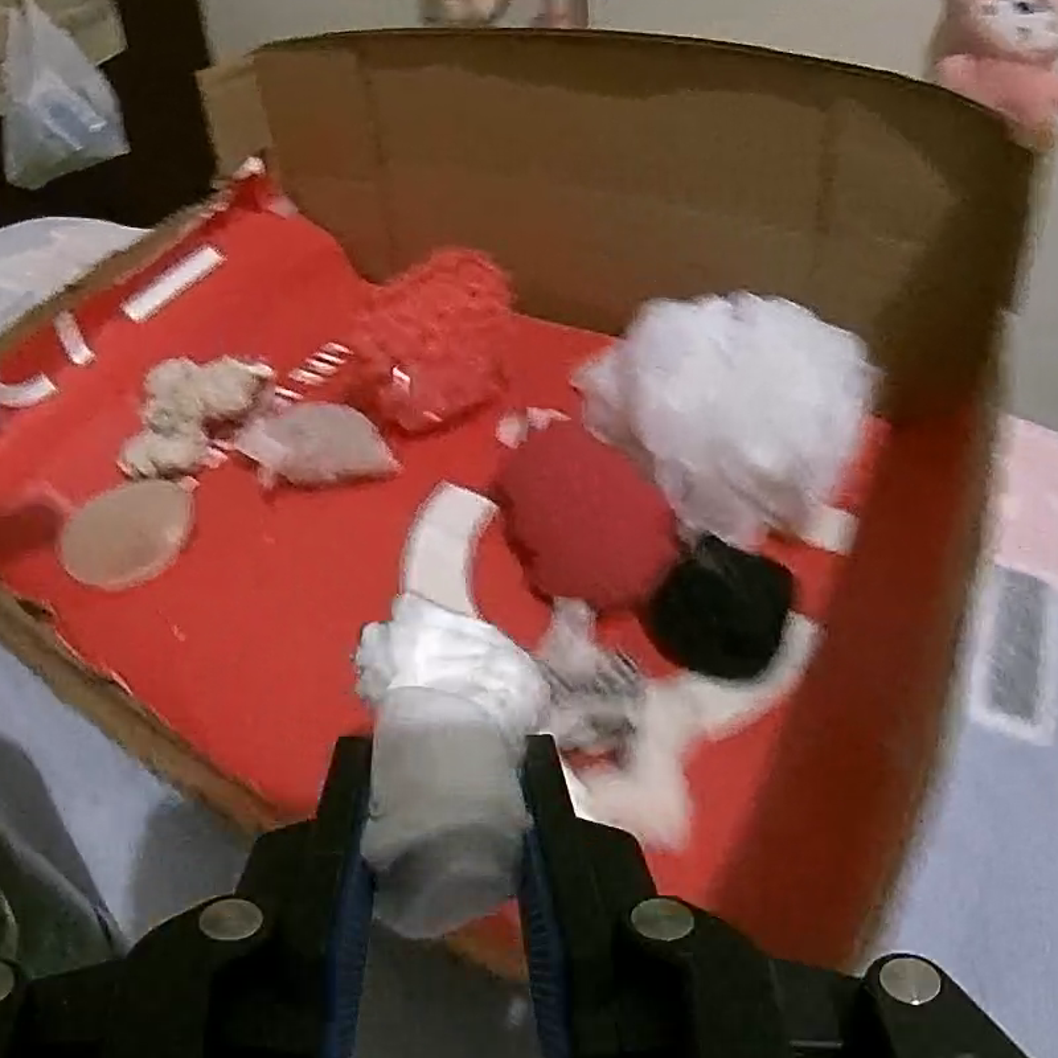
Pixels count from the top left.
Tell me how wide the red plush @ (587, 525) is.
4.7 cm

How far is the red plush @ (587, 525) from where the picture was taken?
23.7 cm

